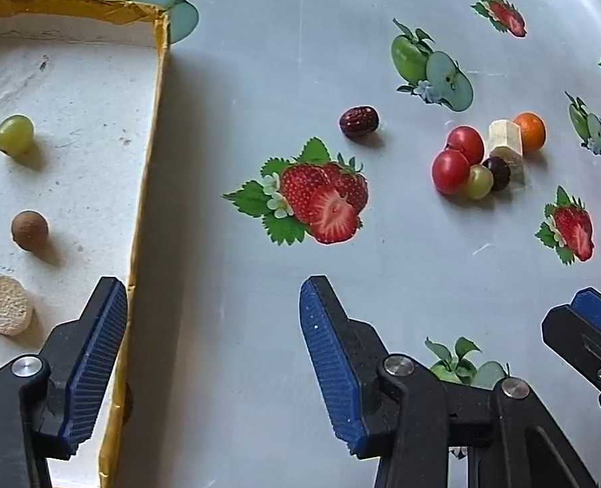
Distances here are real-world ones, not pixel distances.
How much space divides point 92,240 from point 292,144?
14.2 centimetres

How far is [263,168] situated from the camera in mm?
258

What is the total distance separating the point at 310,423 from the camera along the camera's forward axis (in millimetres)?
214

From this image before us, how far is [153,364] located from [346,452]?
117 mm

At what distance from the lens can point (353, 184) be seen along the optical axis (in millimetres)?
276

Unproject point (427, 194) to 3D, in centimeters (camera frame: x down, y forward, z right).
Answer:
(-3.4, 29.3, 9.4)

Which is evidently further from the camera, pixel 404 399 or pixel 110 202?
pixel 110 202

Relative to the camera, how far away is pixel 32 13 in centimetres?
21.1

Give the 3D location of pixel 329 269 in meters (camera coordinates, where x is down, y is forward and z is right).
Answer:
(0.015, 0.250, 0.017)

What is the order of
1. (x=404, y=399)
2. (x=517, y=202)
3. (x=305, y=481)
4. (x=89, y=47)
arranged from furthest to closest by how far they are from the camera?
(x=517, y=202), (x=89, y=47), (x=305, y=481), (x=404, y=399)

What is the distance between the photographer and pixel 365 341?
0.311 ft

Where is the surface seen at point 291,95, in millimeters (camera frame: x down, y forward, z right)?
(-105, 281, -4)

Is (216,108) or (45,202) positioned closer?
(45,202)

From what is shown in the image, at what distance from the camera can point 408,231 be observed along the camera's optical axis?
0.906ft

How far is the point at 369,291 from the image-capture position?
25.2cm

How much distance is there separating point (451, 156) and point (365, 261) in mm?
103

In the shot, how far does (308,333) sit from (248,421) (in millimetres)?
115

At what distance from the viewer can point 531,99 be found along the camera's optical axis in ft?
1.23

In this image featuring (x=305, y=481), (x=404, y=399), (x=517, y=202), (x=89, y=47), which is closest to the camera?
(x=404, y=399)

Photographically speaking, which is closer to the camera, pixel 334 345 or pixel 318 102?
pixel 334 345

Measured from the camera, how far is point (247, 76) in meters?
0.27

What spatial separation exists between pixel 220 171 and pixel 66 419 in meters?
0.20

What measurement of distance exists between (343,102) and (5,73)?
0.25m
